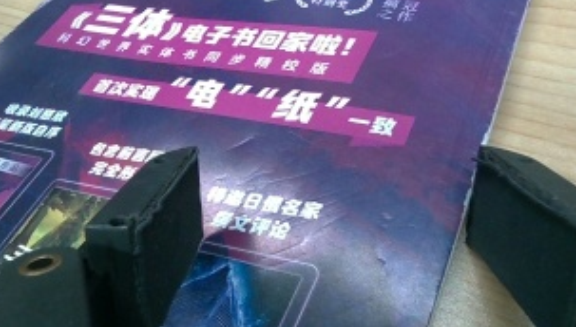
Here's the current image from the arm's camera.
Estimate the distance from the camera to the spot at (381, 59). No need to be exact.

Looks like 0.13m.

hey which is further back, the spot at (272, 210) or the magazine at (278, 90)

It's the magazine at (278, 90).

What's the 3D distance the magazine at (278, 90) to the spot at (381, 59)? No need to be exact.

About 0.03m.

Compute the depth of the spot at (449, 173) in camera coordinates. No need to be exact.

Looks like 0.10m.

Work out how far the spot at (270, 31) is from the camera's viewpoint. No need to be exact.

I'd estimate 0.14m.

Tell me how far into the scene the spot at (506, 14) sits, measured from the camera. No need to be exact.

The camera is 0.13m from the spot at (506, 14).

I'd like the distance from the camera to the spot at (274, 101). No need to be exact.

That's 0.13m.

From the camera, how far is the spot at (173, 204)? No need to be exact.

Close to 0.08m.

